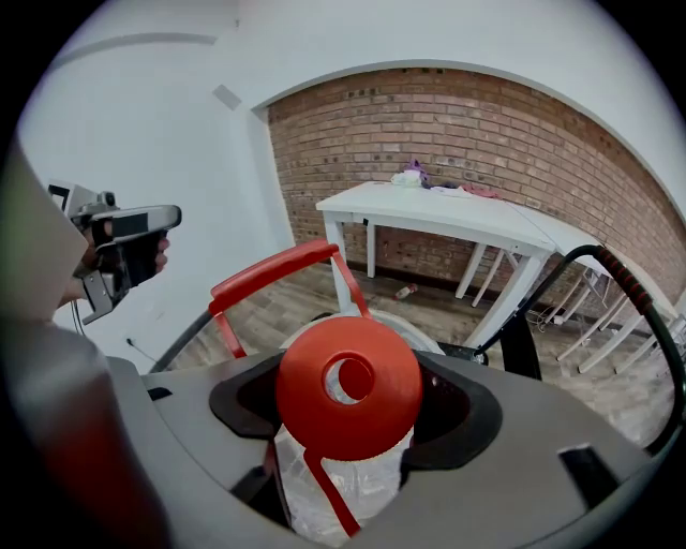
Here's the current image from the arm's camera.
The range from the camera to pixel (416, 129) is 66.5cm.
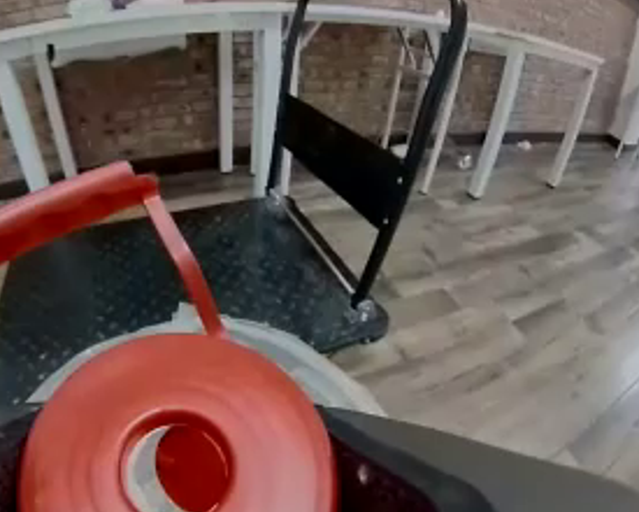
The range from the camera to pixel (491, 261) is 136.2cm.
